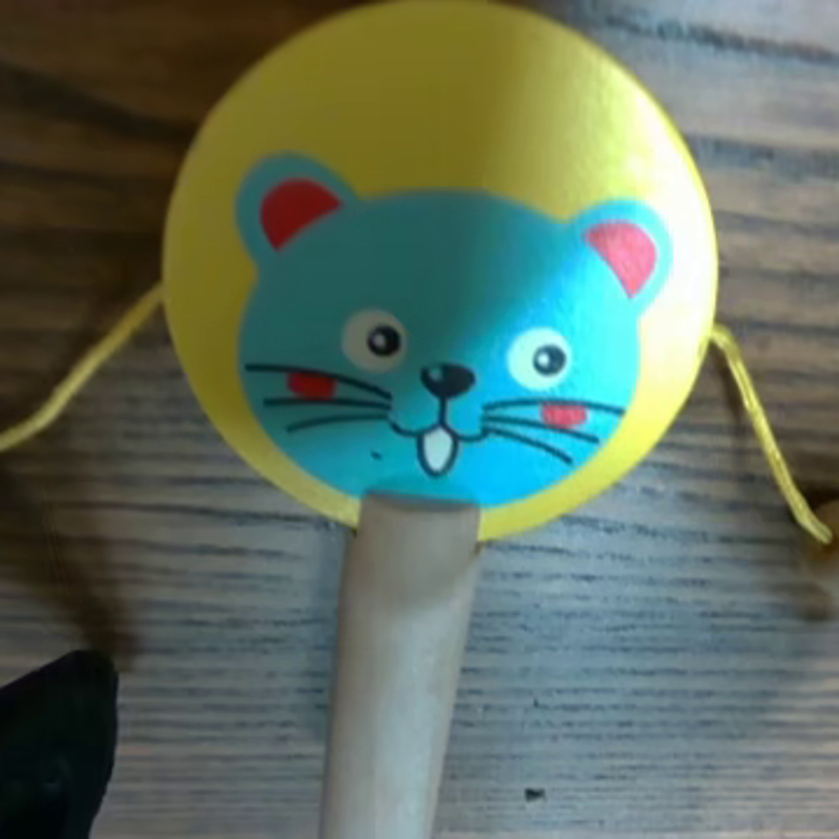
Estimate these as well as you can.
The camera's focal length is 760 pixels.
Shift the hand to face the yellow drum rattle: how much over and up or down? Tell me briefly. 0.4 centimeters to the left and 5.3 centimeters up, then it's aligned.
